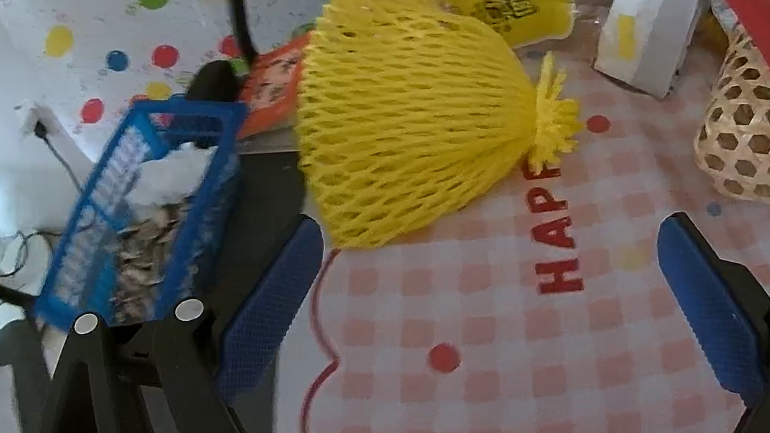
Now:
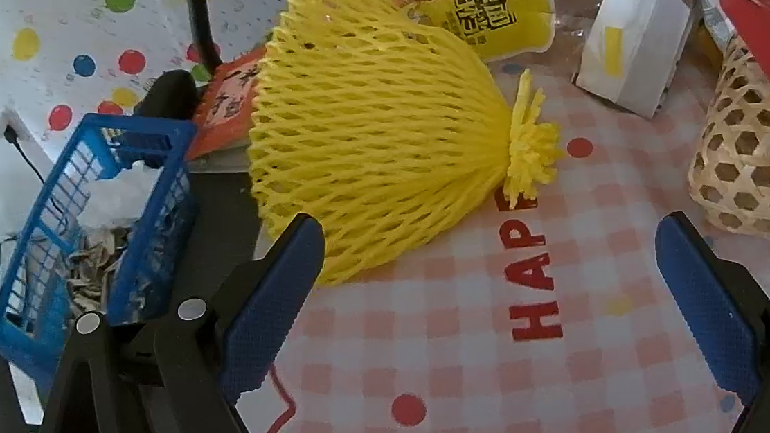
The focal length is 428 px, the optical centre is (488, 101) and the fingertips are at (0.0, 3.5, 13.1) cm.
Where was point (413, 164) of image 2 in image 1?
[448, 136]
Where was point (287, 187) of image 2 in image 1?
[333, 159]
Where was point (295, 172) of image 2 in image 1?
[341, 146]
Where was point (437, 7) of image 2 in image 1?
out of view
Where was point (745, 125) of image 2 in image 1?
[742, 98]
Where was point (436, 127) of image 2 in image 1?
[469, 103]
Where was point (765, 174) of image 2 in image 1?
[761, 143]
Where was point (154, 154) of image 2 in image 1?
[205, 135]
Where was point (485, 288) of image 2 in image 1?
[513, 247]
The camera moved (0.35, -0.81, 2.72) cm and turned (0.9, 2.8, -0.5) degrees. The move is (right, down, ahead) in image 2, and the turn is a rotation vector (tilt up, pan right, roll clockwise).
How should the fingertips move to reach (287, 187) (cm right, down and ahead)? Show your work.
In image 1: (333, 159)
Lens distortion: too large to triangulate
Estimated depth ≈ 19.5 cm
Right of the camera ≈ -10.1 cm
Down from the camera ≈ 4.3 cm
From the fingertips = (right, down, depth) - fingertips = (-10.1, 4.3, 19.5) - (0.0, 3.5, 13.1) = (-10.1, 0.8, 6.4) cm
Between the fingers? no
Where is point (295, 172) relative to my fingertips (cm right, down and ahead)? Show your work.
In image 1: (341, 146)
Lens distortion: too large to triangulate
Estimated depth ≈ 19.5 cm
Right of the camera ≈ -9.6 cm
Down from the camera ≈ 3.5 cm
From the fingertips = (right, down, depth) - fingertips = (-9.6, 3.5, 19.5) - (0.0, 3.5, 13.1) = (-9.6, 0.0, 6.4) cm
Between the fingers? no
